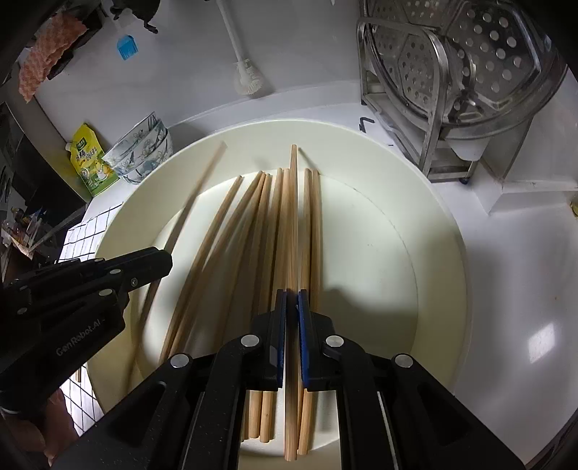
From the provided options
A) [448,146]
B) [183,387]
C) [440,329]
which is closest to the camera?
[183,387]

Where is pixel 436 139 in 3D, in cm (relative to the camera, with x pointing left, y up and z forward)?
(-13.6, 9.9, 15.6)

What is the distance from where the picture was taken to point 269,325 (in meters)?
0.092

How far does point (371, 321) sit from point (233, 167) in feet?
0.644

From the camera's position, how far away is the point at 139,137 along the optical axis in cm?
24.0

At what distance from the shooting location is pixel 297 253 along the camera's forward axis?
16.7cm

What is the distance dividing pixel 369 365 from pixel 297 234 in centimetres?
12.6

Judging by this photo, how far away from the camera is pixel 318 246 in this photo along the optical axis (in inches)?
6.67

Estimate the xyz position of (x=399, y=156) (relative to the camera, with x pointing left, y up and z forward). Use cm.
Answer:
(-7.5, 6.1, 13.1)

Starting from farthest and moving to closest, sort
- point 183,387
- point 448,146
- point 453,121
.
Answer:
point 448,146 → point 453,121 → point 183,387

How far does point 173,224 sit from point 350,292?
7.65 inches

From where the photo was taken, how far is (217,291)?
170 millimetres

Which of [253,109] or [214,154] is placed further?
[253,109]

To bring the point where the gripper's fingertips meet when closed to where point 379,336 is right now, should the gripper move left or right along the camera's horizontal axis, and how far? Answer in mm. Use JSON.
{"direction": "right", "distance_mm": 59}

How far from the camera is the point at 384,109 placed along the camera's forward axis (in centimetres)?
26.4

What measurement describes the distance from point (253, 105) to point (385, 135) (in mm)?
227

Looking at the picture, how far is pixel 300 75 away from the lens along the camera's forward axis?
288 mm

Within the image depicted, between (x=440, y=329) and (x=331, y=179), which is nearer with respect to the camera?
(x=440, y=329)

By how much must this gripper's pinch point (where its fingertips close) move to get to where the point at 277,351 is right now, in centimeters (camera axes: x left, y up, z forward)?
(0.6, -0.3, -5.3)

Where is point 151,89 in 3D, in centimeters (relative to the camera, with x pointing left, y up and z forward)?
(25.2, 28.4, 26.7)

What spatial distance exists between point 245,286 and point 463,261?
15.0cm

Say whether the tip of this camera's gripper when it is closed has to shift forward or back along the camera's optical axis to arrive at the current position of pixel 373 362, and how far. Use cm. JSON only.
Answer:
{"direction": "back", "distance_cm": 5.8}

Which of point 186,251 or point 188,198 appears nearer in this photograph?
point 186,251

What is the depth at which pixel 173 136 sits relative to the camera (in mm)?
355

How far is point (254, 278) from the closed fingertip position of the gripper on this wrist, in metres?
0.050

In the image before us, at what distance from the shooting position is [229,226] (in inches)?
7.76

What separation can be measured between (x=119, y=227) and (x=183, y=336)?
0.128m
